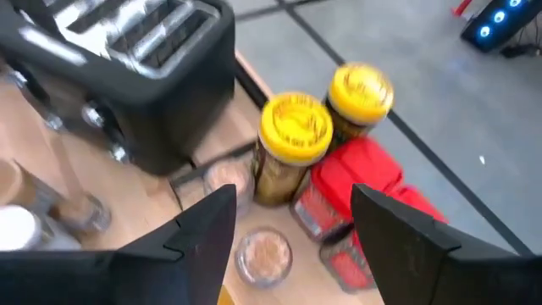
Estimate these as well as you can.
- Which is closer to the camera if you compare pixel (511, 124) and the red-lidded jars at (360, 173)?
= red-lidded jars at (360, 173)
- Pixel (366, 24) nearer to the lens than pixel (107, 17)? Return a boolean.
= False
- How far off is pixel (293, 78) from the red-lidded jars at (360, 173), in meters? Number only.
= 1.49
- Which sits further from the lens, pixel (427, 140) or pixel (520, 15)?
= pixel (520, 15)
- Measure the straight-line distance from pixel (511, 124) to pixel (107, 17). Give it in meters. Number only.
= 2.21
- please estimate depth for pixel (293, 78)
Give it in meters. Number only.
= 1.62
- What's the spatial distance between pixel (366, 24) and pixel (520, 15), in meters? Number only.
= 0.96
